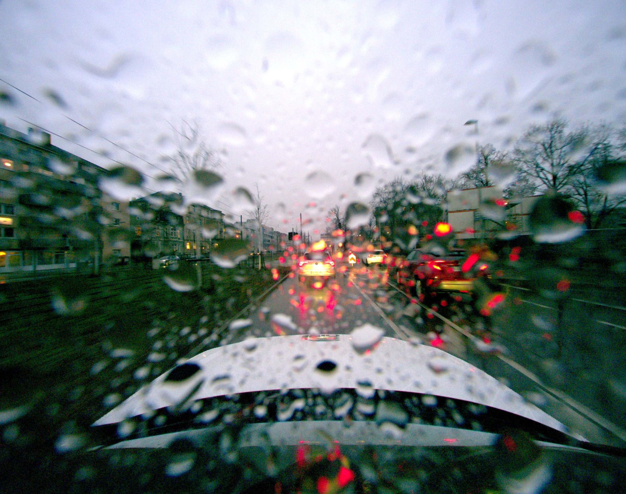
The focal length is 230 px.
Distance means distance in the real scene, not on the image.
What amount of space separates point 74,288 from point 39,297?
287 cm

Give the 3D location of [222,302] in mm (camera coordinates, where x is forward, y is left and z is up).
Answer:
(6365, 2591, -1537)

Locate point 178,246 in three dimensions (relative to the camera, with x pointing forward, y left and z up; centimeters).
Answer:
(6245, 3703, -13)

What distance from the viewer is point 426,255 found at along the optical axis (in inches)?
257

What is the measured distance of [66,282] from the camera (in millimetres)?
13967

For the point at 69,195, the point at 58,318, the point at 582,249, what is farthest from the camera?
the point at 69,195

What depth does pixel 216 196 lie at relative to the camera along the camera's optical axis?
8315 millimetres

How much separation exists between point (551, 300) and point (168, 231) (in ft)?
215

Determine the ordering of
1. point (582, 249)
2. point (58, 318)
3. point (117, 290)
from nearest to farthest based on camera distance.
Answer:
point (58, 318), point (117, 290), point (582, 249)

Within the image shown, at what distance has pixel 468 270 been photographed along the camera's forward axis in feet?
19.5

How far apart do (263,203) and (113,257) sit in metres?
38.6

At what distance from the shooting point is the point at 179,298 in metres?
7.48

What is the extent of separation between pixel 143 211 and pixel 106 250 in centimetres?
1021

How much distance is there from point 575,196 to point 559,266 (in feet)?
118

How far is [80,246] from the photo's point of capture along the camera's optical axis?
35167mm

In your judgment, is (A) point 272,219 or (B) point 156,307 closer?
(B) point 156,307

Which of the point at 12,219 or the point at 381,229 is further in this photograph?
the point at 12,219

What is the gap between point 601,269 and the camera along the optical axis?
1349 cm

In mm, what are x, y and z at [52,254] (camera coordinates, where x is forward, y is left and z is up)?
(32806, 37125, -1173)

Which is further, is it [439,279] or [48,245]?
[48,245]

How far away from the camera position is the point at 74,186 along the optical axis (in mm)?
34546

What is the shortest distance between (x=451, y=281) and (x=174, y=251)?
59.5 meters

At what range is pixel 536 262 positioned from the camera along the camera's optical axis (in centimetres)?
1715
